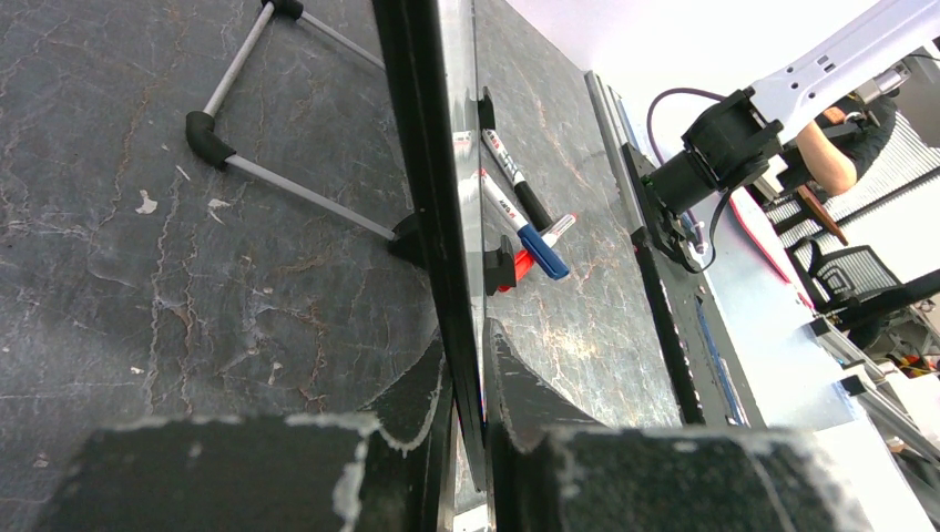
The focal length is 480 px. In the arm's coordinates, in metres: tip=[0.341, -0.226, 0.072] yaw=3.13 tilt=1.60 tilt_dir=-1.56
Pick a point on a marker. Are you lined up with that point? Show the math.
Marker: pixel (527, 196)
Going straight down, the gripper lands at: (371, 407)
Gap right in the image ≈ 0.100 m
Gap up in the image ≈ 0.196 m
Image right, in the arm's axes = (cos(yaw), sin(yaw)) = (cos(3.13), sin(3.13)) = (-1.000, 0.012)
Image up, in the arm's axes = (-sin(yaw), cos(yaw)) = (-0.012, -1.000)
Move = gap right · image right + gap up · image up = 0.100 · (-1.000, 0.012) + 0.196 · (-0.012, -1.000) = (-0.102, -0.195) m
New position = tip + move = (0.341, -0.226) + (-0.102, -0.195) = (0.239, -0.421) m
Length of the move = √((-0.102)² + (-0.195)²) = 0.220 m
Lined up (within 0.02 m)? 0.220 ≥ 0.02, so no
